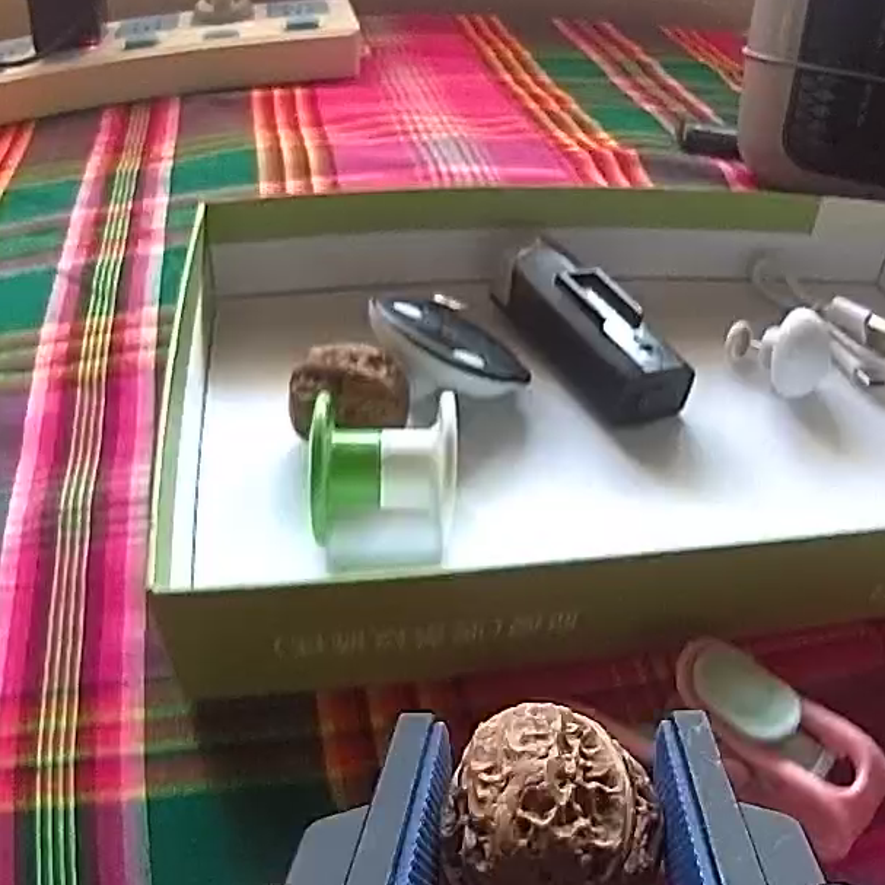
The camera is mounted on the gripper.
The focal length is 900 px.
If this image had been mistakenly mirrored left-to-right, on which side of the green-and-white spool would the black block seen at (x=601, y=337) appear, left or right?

Left.

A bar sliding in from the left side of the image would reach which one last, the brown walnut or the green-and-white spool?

The brown walnut.

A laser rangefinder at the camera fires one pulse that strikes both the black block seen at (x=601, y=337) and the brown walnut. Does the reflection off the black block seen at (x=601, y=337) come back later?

Yes.

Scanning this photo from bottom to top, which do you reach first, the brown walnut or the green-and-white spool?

The brown walnut.

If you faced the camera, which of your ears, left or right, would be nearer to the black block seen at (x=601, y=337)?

Left.

